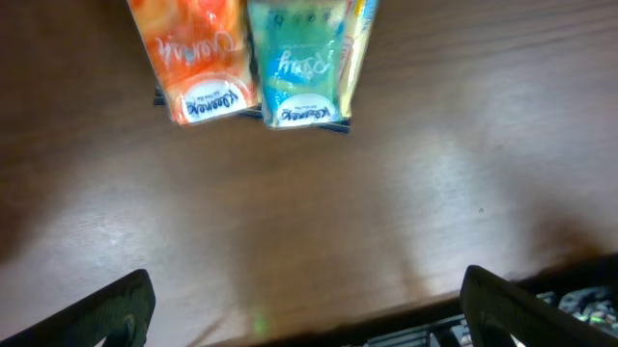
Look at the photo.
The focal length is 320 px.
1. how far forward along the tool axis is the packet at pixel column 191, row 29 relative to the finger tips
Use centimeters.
10
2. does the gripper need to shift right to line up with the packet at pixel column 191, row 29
nope
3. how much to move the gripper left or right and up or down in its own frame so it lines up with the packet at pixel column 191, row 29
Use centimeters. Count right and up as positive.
(-6, 7)
